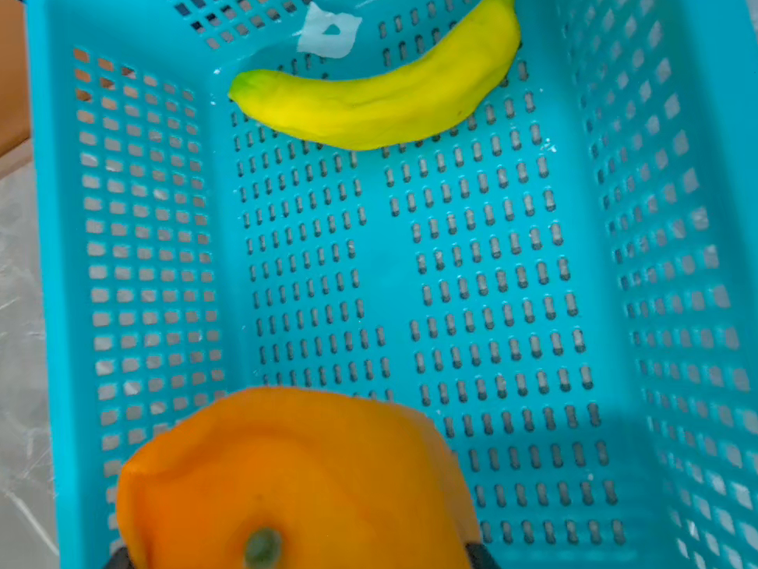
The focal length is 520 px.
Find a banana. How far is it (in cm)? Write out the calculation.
Pixel: (401, 107)
Opposite edges: (281, 131), (517, 19)
Apparent span = √((517 − 281)² + (131 − 19)²) = 261 px
Physical span ≈ 12.0 cm
Depth = focal length × physical span / apparent span = 520 × 12.0 / 261 = 23.9 cm
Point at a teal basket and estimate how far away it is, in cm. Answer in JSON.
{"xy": [551, 276], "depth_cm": 23.8}
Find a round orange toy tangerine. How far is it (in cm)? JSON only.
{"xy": [297, 519], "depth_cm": 8.2}
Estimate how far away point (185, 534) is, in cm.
8.4
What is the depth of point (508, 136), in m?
0.251
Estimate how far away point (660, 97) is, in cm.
15.7
